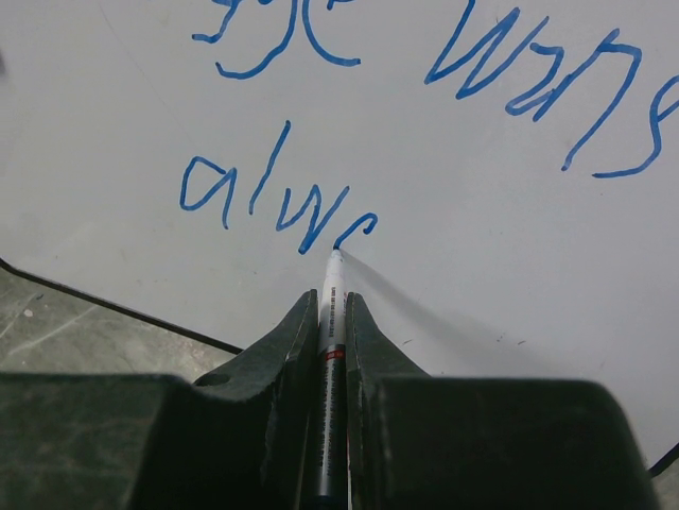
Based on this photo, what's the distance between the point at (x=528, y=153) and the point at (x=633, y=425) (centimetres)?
Approximately 16.3 centimeters
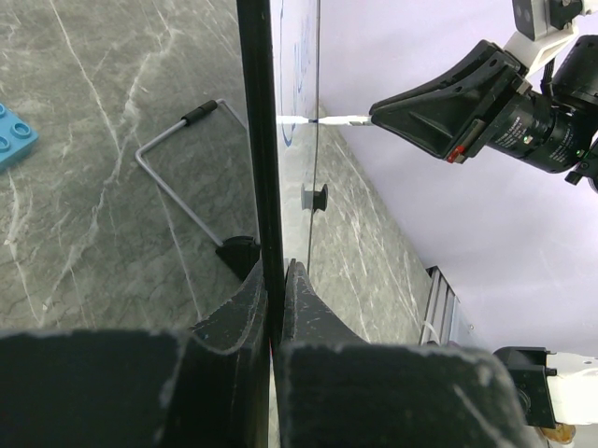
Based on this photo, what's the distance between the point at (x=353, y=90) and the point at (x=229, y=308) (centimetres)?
Approximately 59.3 centimeters
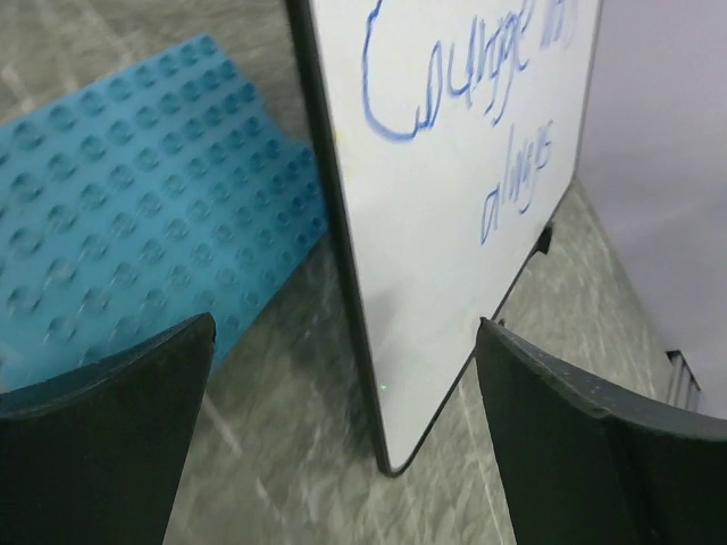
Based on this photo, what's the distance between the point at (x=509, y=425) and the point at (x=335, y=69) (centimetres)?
Approximately 10.7 centimeters
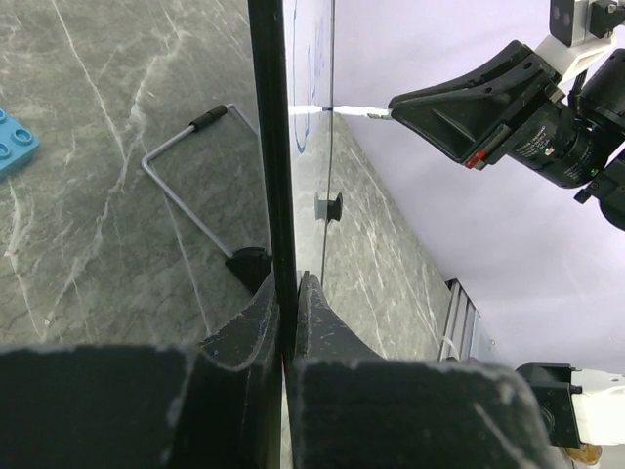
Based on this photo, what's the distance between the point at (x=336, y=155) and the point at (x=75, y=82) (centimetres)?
Approximately 34.0 centimeters
